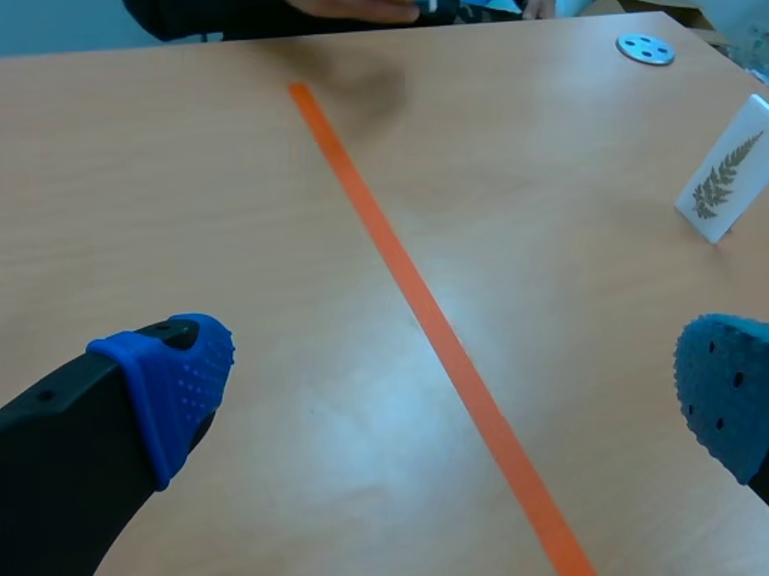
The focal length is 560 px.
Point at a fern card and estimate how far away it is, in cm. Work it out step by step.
Pixel: (739, 167)
Endpoints: (712, 148), (761, 191)
Apparent size = sqrt((761 - 712)^2 + (191 - 148)^2) = 65 px
Physical size ≈ 5.4 cm
Depth = focal length * physical size / apparent size = 560 * 5.4 / 65 = 46.5 cm
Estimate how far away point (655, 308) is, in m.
0.436
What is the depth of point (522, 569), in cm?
30.2
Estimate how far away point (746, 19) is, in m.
2.013
